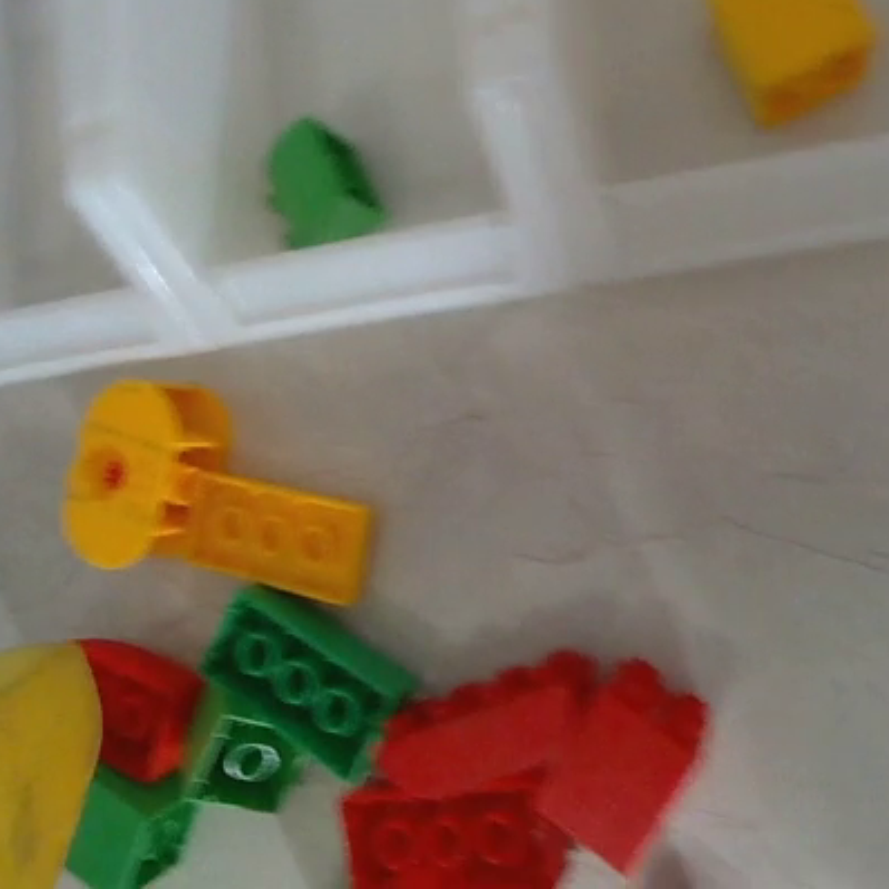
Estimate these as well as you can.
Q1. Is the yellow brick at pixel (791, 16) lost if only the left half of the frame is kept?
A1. yes

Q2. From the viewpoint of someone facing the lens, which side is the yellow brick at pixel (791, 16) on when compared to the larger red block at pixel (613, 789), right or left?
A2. left

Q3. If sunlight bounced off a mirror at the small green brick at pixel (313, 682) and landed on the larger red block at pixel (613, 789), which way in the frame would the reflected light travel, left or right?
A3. right

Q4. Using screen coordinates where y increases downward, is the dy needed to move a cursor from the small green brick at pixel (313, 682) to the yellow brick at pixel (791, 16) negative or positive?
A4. negative

